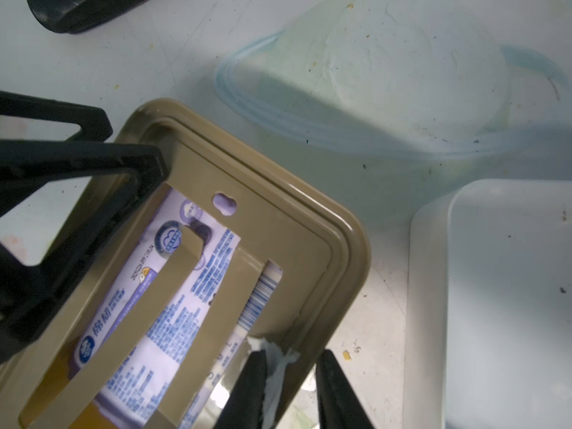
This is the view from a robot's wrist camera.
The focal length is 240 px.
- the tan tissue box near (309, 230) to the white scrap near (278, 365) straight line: 2.0in
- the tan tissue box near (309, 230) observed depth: 4.1in
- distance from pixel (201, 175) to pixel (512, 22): 10.5in
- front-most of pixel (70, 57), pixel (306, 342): pixel (306, 342)
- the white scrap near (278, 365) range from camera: 3.6in
